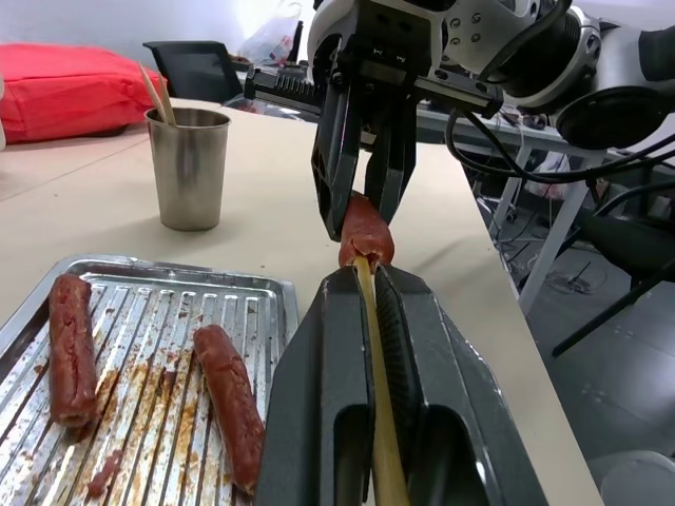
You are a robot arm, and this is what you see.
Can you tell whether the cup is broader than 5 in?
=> No
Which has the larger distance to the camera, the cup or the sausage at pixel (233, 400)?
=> The cup
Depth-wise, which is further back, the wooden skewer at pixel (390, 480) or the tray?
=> The tray
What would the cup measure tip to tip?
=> 4.1 in
